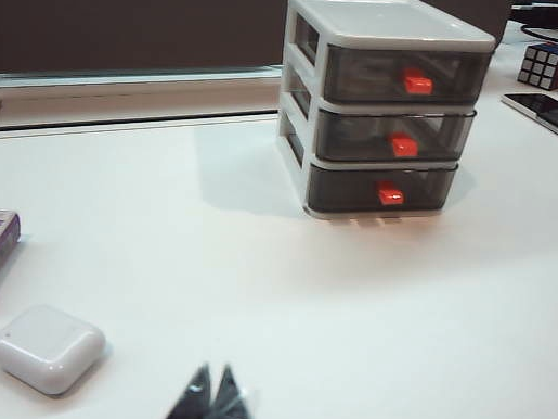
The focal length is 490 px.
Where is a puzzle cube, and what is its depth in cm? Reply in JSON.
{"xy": [549, 62], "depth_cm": 79.2}
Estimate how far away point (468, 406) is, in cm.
28.0
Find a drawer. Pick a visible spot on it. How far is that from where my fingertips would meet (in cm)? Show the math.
Where the fingertips would meet: at (215, 388), depth ≈ 9.5 cm
Drawer: at (431, 136), depth ≈ 39.6 cm
Forward = object depth − fingertip depth = 39.6 − 9.5 = 30.1 cm
Right of the fingertips ≈ 14.4 cm
Down from the fingertips ≈ -8.2 cm
Distance = √(forward² + right² + down²) = √(30.1² + 14.4² + (-8.2)²) = 34.4 cm
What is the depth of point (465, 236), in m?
0.427
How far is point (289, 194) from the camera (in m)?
0.467
